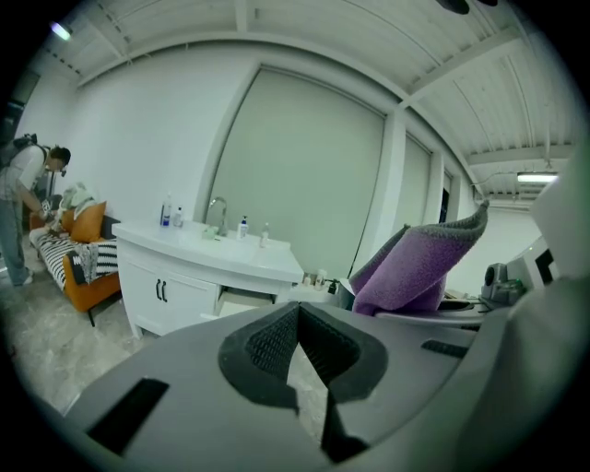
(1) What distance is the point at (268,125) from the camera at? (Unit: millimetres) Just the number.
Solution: 1030
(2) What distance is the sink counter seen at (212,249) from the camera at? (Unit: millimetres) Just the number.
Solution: 761
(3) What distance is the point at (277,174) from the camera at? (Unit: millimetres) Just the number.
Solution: 1122
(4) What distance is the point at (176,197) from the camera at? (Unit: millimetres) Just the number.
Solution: 819
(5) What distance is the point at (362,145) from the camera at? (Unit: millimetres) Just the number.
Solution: 1231
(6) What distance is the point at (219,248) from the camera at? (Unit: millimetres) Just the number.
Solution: 789
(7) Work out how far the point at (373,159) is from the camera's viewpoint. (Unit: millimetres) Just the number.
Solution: 1279
